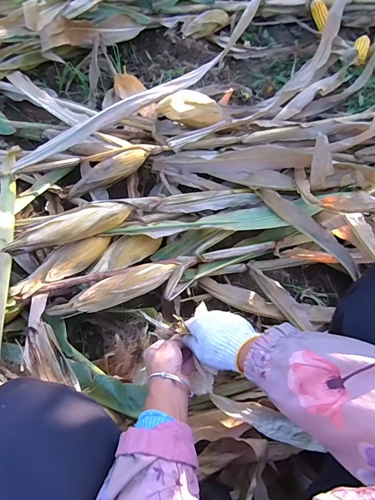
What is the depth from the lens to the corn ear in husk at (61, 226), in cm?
72.4
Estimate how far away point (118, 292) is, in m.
0.662
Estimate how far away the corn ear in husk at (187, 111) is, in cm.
90.1
